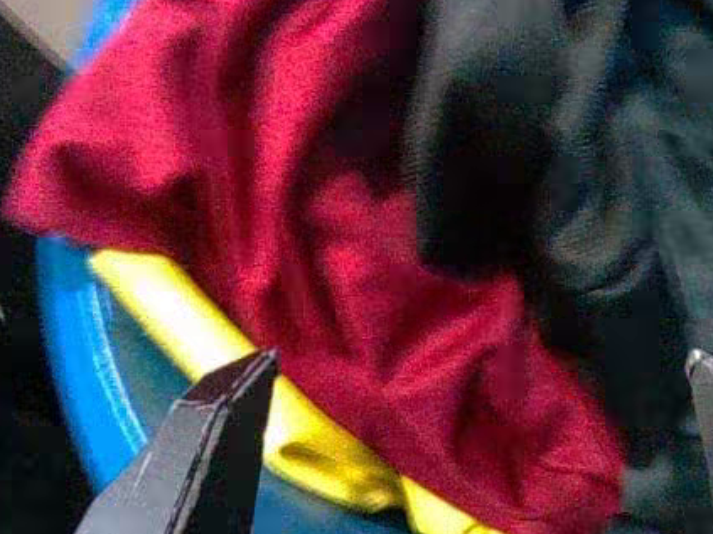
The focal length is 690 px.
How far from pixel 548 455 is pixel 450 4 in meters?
0.102

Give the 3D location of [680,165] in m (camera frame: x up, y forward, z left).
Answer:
(0.027, 0.183, -0.088)

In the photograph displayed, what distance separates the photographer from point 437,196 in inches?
5.89

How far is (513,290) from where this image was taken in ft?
0.539

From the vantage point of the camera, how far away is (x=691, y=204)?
176 mm

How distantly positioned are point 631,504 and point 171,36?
144mm

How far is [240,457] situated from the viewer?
95 millimetres

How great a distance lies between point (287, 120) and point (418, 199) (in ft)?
0.108

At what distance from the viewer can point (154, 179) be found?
0.151 meters

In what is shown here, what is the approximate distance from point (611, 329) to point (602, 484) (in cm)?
3.7

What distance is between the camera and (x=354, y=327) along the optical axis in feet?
0.514

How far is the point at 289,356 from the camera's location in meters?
0.159

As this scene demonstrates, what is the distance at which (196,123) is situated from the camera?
0.506 feet

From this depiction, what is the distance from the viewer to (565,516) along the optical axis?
0.508 ft

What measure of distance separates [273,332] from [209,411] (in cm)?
7.0

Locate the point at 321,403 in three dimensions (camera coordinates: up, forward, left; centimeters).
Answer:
(-3.2, 15.9, 0.8)

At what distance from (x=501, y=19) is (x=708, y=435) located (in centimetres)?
8.1

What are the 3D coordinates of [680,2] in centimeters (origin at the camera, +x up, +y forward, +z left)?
(7.5, 19.3, -9.2)
